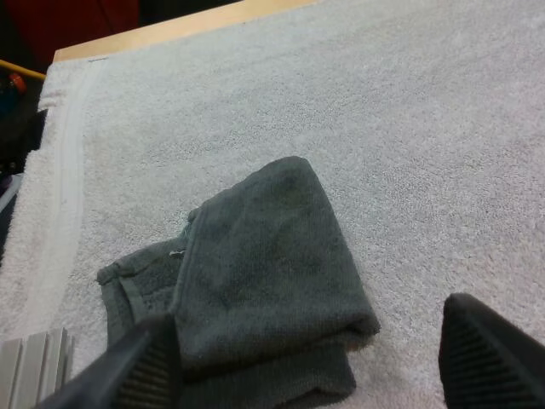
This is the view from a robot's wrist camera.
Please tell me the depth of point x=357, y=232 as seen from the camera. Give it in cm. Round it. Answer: 32 cm
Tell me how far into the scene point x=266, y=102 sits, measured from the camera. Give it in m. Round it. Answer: 0.41 m
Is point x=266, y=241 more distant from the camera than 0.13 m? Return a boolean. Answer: True
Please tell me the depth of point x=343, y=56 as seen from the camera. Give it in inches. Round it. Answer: 17 in
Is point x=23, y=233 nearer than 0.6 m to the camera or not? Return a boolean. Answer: True
